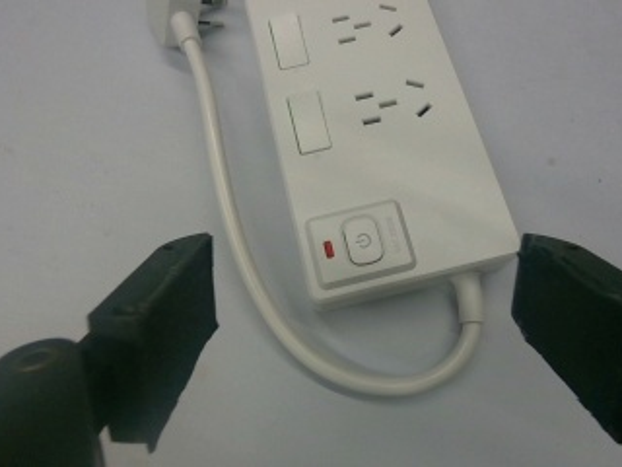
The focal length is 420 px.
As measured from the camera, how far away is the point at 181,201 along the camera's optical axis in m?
0.201

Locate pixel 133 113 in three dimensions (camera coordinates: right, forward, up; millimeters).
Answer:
(-90, 218, 61)

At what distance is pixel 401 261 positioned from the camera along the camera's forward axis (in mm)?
158

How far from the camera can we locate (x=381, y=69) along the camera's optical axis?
0.185 metres

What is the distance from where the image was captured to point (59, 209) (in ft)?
0.672

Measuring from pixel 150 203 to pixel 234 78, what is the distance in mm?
77

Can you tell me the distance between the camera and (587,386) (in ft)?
0.241

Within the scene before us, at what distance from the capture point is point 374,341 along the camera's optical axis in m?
0.176

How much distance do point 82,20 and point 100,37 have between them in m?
0.017

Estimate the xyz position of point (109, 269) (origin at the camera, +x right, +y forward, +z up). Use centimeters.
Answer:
(-9.1, 19.4, -1.6)

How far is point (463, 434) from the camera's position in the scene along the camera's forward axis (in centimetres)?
16.3

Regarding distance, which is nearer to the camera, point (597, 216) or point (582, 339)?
point (582, 339)

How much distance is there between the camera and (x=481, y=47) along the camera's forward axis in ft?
0.698

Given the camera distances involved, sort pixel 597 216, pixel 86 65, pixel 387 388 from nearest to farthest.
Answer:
pixel 387 388 < pixel 597 216 < pixel 86 65

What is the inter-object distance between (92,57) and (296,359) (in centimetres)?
19.2

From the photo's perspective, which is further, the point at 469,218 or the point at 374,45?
the point at 374,45

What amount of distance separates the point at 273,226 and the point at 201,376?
71 mm

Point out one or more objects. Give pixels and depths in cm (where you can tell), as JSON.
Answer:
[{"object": "plug", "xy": [191, 18]}, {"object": "power button", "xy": [360, 242], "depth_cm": 16.1}]
